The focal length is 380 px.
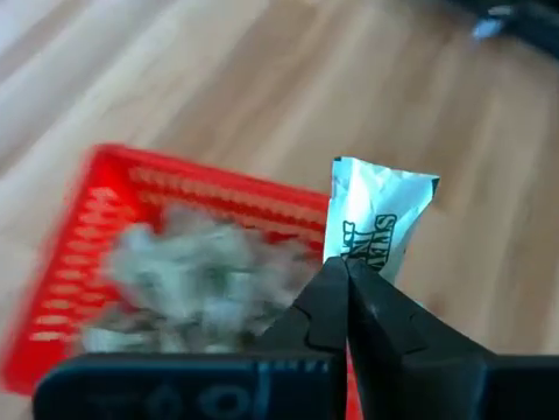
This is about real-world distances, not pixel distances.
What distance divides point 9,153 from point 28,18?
110 mm

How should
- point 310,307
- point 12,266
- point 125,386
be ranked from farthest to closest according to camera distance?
point 12,266
point 310,307
point 125,386

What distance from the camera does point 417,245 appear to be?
0.26 m

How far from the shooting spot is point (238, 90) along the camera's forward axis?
291mm

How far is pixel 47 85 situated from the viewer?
27.3cm

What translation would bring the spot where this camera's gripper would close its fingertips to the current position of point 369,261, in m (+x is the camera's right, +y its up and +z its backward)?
(0.007, 0.005, -0.002)

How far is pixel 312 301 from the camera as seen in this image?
3.02 inches

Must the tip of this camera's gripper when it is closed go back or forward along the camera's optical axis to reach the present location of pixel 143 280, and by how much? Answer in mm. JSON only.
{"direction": "forward", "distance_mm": 70}

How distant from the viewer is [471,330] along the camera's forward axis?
0.24 m

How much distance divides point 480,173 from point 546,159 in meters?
0.07

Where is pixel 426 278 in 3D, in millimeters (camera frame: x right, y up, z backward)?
(103, -48, -255)

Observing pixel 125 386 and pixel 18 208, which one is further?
pixel 18 208

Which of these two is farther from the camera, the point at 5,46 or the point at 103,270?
the point at 5,46

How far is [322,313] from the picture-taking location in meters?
0.07

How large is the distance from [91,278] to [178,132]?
0.392ft

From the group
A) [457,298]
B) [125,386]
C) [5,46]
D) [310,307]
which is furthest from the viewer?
[5,46]

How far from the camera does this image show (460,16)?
0.35 metres

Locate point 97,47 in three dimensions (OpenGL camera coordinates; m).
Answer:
(-0.133, 0.119, -0.289)

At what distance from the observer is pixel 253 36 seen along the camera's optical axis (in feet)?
1.02

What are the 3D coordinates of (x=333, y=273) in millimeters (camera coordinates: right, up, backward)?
(14, -16, -93)

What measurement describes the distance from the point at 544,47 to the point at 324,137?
251 mm

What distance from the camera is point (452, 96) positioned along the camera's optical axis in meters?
0.32

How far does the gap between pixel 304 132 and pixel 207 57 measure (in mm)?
96

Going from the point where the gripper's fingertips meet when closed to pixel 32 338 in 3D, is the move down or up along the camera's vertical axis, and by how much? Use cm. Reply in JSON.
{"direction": "down", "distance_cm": 3.4}

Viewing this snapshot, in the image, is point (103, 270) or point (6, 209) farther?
point (6, 209)

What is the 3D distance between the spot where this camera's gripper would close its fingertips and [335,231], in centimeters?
1.4
